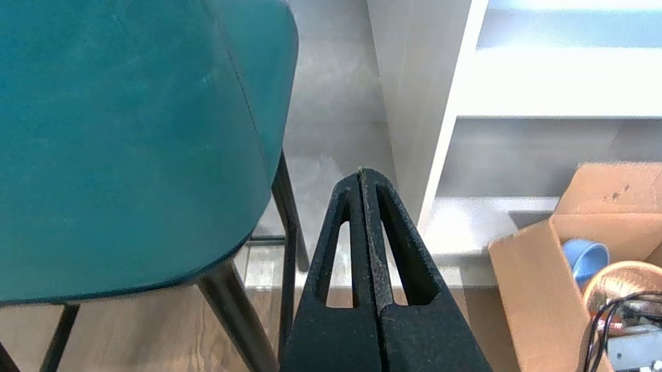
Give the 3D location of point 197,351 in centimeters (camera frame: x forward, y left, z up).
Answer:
(82.2, 27.2, -33.8)

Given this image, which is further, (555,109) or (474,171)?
(474,171)

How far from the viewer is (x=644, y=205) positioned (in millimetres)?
743

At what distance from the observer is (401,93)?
1023 millimetres

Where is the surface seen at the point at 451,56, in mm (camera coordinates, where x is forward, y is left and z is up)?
(585, -173, 185)

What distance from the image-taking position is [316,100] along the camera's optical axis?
4.849 feet

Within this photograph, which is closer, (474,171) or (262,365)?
(262,365)

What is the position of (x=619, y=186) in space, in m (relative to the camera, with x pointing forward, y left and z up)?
(0.713, -0.508, 0.000)

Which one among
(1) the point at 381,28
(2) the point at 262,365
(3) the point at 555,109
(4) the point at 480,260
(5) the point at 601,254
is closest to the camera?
(2) the point at 262,365

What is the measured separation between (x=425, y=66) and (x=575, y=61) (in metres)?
0.249

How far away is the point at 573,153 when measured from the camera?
3.528 feet

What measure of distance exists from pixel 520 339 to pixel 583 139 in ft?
2.205

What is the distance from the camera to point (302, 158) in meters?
1.246

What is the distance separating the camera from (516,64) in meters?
0.684

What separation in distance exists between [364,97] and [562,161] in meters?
0.695

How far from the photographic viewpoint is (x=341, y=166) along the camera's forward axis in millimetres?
1216

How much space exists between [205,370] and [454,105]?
0.675 metres

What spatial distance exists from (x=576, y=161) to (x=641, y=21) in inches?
14.05

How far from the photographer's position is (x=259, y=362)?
0.489 m

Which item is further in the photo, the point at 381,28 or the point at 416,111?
the point at 381,28

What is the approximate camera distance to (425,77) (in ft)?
2.444

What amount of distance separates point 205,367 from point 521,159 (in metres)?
0.901

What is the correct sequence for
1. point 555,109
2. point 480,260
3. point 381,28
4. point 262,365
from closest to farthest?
1. point 262,365
2. point 555,109
3. point 480,260
4. point 381,28
